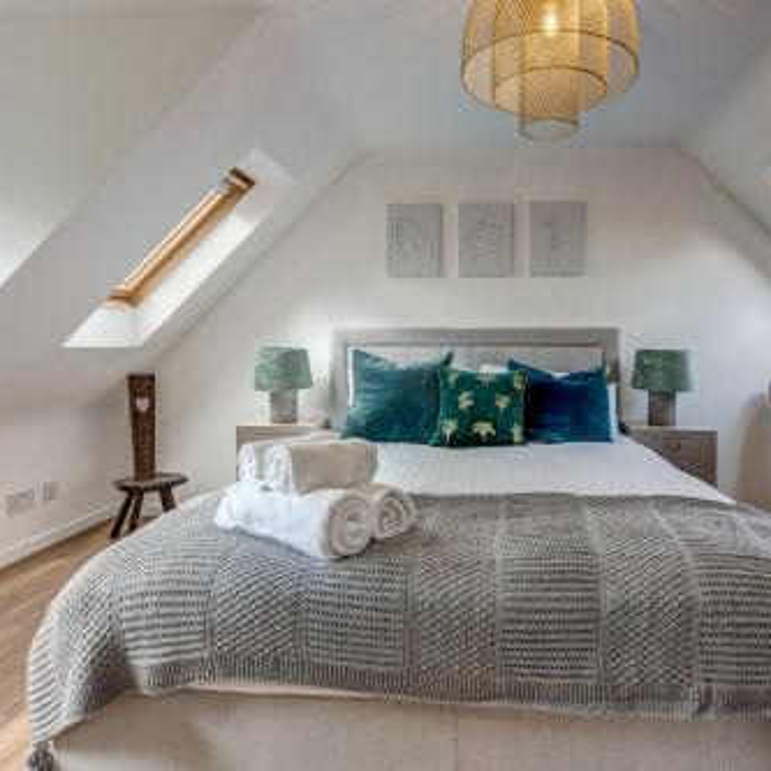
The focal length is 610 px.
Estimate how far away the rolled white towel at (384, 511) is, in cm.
149.7
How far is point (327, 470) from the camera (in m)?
1.51
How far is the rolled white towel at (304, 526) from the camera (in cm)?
140.1
